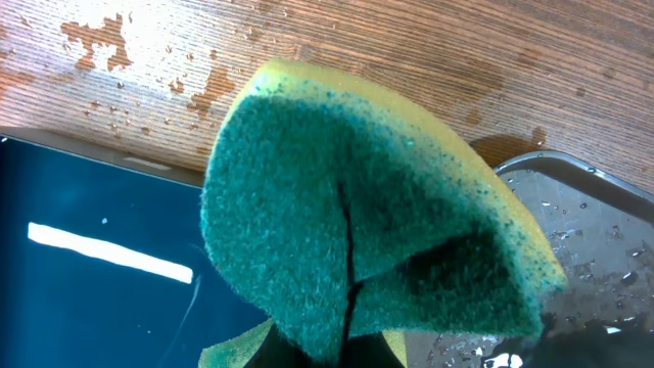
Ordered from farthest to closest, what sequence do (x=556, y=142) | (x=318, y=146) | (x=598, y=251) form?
(x=598, y=251) → (x=556, y=142) → (x=318, y=146)

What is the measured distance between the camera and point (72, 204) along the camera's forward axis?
0.646ft

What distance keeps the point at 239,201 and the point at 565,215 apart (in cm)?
23.7

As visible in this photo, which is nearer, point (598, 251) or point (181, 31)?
point (181, 31)

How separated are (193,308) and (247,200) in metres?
0.19

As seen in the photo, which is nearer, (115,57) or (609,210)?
(115,57)

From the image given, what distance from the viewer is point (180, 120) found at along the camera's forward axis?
0.624 ft

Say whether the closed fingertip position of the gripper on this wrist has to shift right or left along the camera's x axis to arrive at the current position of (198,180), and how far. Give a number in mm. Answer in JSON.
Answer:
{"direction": "left", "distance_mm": 72}

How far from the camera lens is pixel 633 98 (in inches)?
8.07

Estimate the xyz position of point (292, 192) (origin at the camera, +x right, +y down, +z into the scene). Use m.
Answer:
(-0.007, 0.002, 0.062)

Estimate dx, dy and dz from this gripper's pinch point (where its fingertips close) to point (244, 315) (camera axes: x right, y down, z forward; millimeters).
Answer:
(-56, 55, 130)

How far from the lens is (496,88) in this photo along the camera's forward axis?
198mm

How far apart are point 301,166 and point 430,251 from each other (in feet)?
0.10

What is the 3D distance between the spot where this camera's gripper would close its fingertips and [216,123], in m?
0.14

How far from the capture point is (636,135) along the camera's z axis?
0.21 metres

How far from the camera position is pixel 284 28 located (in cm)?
18.1

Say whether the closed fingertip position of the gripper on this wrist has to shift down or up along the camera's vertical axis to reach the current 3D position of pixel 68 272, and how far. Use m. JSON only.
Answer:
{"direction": "down", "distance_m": 0.022}

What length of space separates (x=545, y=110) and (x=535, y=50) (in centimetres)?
3.7

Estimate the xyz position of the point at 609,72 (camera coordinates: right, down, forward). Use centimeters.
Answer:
(17.1, -6.8, 20.0)

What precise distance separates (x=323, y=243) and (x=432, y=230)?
0.02 metres

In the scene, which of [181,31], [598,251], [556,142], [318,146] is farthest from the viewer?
[598,251]

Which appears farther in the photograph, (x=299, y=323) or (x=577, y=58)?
(x=577, y=58)

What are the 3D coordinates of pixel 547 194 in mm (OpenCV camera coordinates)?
(143, 7, 216)

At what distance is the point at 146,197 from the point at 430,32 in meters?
0.19

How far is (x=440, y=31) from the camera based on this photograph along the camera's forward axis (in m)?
0.19

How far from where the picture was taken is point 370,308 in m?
0.07

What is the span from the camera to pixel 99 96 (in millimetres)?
184
